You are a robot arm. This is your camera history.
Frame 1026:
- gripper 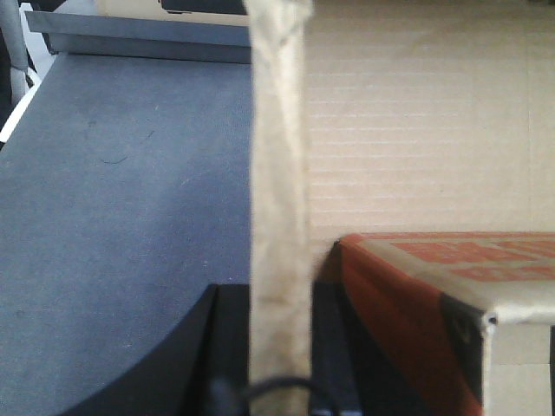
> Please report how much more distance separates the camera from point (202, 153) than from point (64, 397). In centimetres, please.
Roughly 25.1 cm.
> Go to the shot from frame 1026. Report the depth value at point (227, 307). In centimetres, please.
Its depth is about 9.6 cm.
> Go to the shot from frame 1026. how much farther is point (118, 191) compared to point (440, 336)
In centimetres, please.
Roughly 48.7 cm farther from the camera.
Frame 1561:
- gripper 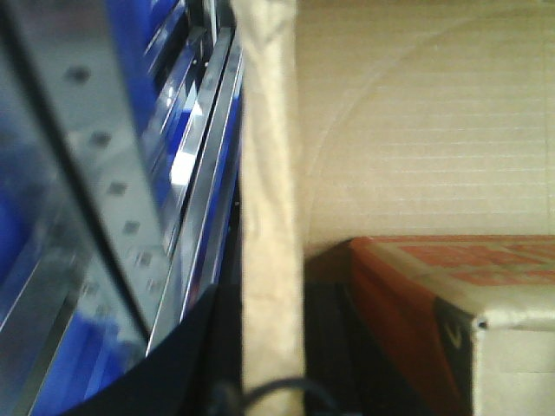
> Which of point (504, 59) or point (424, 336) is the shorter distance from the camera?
point (424, 336)
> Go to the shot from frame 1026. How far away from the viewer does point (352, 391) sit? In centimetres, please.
Looks like 6.8 cm.
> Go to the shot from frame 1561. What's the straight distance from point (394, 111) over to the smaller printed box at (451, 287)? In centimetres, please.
Around 13.7 cm.
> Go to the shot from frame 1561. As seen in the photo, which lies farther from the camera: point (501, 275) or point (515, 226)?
It's point (515, 226).
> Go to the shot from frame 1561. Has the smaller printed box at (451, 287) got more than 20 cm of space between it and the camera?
no
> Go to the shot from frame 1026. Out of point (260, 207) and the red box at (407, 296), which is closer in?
Point (260, 207) is nearer.
